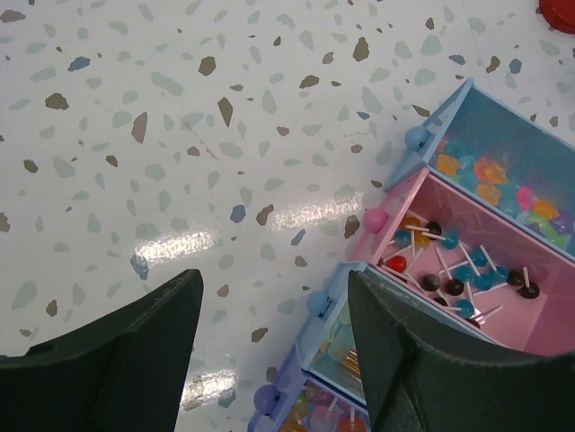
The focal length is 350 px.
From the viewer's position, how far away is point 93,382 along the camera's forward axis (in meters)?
0.067

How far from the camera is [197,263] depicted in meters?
0.284

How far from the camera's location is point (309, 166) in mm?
301

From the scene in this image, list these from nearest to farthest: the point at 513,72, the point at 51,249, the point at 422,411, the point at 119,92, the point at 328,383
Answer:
the point at 422,411, the point at 328,383, the point at 51,249, the point at 119,92, the point at 513,72

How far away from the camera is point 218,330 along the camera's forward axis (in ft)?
0.911

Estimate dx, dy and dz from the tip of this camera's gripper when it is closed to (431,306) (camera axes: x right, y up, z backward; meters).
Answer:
(0.096, -0.031, -0.073)

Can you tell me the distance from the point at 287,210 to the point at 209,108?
11.1 cm

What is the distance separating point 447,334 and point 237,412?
0.787ft

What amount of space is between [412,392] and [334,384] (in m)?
0.154

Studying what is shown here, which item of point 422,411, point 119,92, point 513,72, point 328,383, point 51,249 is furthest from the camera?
point 513,72

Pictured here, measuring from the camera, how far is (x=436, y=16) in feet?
1.080

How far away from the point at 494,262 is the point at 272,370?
20.4 centimetres

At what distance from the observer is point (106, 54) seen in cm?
30.3

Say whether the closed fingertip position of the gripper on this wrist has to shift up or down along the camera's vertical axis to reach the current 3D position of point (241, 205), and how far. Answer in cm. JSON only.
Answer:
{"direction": "up", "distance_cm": 3.5}

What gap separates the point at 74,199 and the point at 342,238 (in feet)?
0.734

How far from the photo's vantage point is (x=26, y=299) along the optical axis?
0.271 m

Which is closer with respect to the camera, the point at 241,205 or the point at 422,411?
the point at 422,411

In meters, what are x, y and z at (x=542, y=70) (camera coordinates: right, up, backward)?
(0.236, 0.141, -0.329)

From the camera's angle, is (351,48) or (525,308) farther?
(351,48)

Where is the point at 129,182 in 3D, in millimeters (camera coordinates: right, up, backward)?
(-136, 30, -289)

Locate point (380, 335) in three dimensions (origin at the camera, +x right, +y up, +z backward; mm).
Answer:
(24, -32, -95)

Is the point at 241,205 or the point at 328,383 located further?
the point at 241,205

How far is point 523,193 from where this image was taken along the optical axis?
301 millimetres

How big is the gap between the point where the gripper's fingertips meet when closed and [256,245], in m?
0.142

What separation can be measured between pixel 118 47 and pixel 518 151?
1.136ft

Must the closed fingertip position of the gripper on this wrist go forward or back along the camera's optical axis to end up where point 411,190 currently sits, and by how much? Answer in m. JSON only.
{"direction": "forward", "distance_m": 0.079}

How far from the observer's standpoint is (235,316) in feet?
0.919
